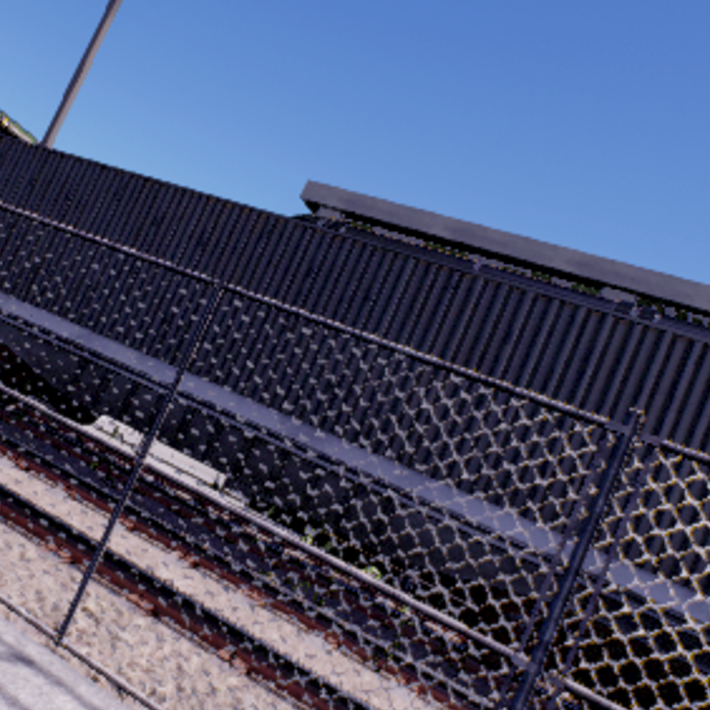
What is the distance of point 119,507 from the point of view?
4.09 metres

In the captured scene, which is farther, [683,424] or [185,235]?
[185,235]

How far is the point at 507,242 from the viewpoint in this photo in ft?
90.1

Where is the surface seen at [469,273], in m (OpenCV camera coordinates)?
(1.22, -0.97, 9.69)

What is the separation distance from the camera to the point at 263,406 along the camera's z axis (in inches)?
389

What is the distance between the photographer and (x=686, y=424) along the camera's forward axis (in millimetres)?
8805

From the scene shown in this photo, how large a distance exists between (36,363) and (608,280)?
64.9ft

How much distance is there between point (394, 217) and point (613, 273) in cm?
714

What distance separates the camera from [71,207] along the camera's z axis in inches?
453

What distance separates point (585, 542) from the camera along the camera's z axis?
11.6 feet

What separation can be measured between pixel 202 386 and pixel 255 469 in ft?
4.22

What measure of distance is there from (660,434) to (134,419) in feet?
19.7

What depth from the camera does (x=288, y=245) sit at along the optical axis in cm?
1042

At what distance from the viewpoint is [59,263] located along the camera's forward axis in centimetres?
1132

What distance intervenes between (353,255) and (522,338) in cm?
224

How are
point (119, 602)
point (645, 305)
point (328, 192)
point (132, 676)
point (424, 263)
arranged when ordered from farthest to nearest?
point (328, 192) → point (645, 305) → point (424, 263) → point (119, 602) → point (132, 676)

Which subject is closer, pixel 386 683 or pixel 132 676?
pixel 132 676

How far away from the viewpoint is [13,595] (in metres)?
4.49

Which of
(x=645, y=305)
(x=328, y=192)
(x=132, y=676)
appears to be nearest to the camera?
(x=132, y=676)

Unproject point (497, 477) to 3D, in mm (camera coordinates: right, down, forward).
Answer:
(1412, 1276, 9101)

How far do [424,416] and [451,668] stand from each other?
2610 millimetres

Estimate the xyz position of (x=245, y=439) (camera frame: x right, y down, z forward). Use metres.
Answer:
(-1.39, 1.01, 9.74)

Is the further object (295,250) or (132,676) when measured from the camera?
(295,250)
